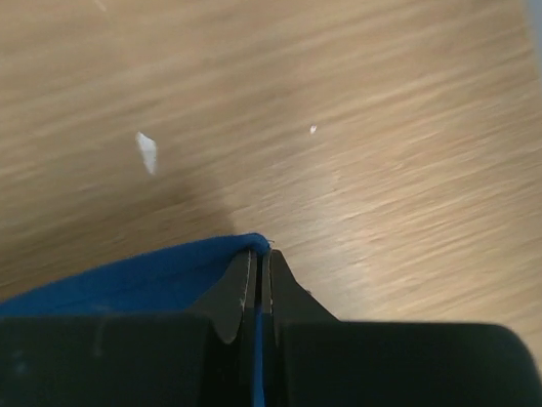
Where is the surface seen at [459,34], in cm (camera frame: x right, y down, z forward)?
(13.8, -12.4, 29.5)

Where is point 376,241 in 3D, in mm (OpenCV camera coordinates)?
(79, 28, 301)

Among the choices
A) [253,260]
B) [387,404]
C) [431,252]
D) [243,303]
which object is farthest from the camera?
[431,252]

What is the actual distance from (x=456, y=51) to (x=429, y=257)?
0.155m

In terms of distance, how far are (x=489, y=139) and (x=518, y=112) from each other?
0.104 ft

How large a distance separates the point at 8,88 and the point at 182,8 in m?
0.126

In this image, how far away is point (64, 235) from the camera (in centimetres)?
27.2

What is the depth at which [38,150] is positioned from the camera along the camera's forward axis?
265 mm

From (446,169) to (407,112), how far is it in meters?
0.053

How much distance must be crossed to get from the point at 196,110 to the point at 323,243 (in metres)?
0.131

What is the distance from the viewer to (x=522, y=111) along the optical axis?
30.7cm

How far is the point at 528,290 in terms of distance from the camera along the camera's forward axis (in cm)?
32.2

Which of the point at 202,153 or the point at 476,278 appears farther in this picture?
the point at 476,278

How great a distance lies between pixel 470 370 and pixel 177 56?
10.86 inches

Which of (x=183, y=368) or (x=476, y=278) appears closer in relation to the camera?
(x=183, y=368)

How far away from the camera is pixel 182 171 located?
27.9cm

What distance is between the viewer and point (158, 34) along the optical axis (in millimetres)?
268

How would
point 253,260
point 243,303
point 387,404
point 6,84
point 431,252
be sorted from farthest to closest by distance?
point 431,252 > point 6,84 > point 253,260 > point 243,303 > point 387,404

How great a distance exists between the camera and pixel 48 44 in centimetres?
26.0

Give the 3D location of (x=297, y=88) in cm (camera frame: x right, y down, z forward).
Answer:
(1.9, -8.1, 28.3)

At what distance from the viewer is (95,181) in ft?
0.891

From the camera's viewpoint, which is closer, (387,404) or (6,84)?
(387,404)

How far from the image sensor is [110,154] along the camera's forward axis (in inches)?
10.68
